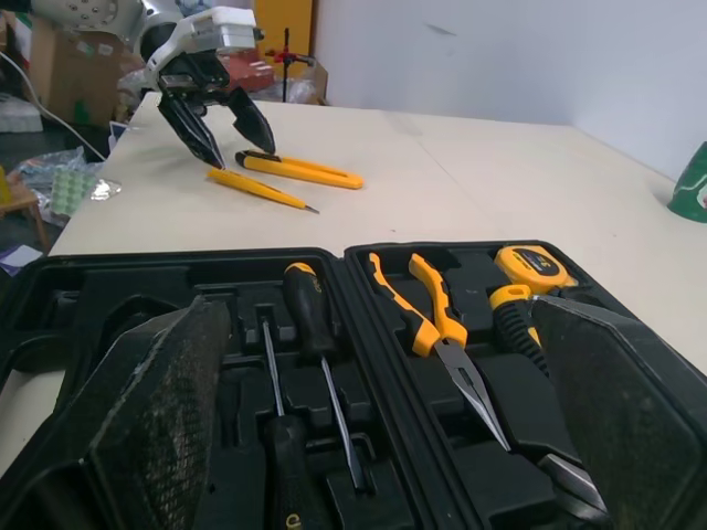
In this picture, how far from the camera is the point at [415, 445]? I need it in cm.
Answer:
approximately 19.3 centimeters
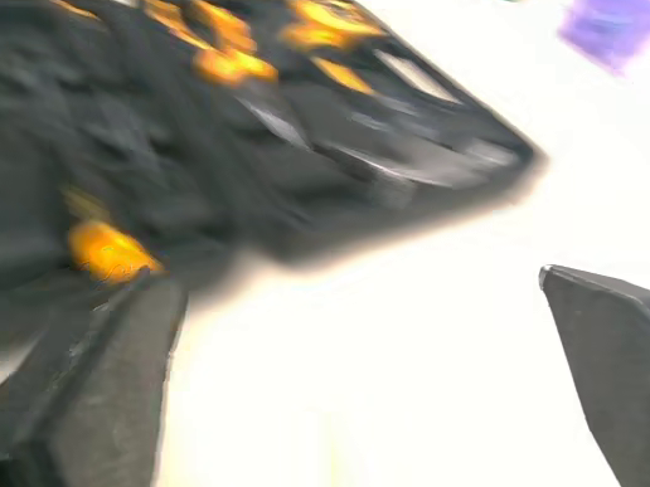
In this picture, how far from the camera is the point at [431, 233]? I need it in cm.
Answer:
approximately 25.7 centimeters
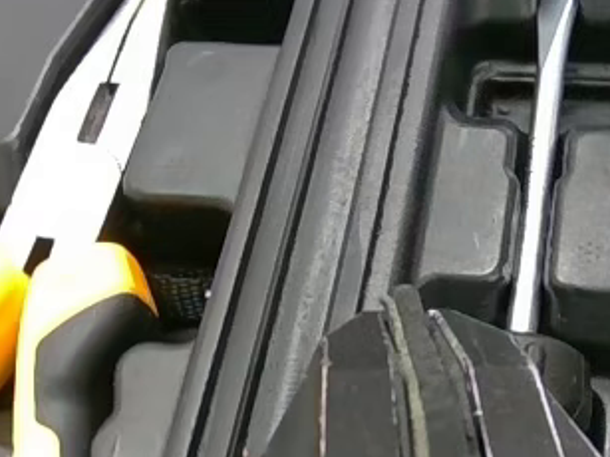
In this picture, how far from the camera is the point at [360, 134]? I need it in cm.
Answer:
approximately 12.0 centimeters
